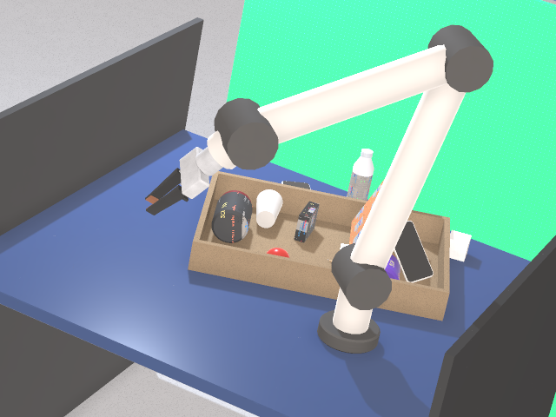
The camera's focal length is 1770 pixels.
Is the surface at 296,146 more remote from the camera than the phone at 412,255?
Yes.
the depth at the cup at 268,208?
14.2 feet.
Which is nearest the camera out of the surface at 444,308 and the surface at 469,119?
The surface at 444,308.
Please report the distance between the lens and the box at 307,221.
14.1 feet.
